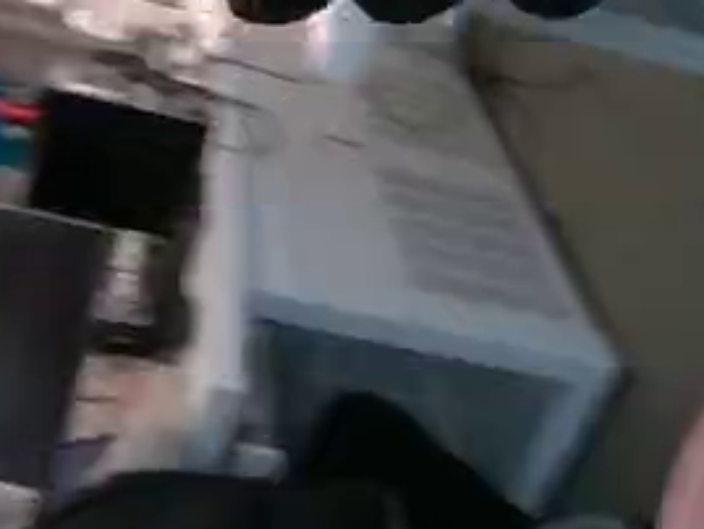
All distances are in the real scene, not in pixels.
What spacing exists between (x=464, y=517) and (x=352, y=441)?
0.222 metres

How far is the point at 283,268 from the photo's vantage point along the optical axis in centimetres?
197.8

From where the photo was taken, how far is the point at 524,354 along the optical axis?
2.056m

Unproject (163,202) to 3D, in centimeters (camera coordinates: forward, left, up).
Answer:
(239.9, 43.4, 14.2)

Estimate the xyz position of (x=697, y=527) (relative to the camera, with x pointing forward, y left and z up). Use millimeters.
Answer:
(257, -79, -59)

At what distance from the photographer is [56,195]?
2.373m

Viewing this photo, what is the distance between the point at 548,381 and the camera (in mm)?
2132

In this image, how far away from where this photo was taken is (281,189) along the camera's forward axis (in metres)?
2.245

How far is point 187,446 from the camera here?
1550 mm

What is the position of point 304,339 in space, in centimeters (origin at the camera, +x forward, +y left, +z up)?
(197.1, 8.9, -13.3)

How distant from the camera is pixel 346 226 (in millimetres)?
2216

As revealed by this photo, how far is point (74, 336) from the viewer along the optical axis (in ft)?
7.280

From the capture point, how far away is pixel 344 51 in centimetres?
122.3
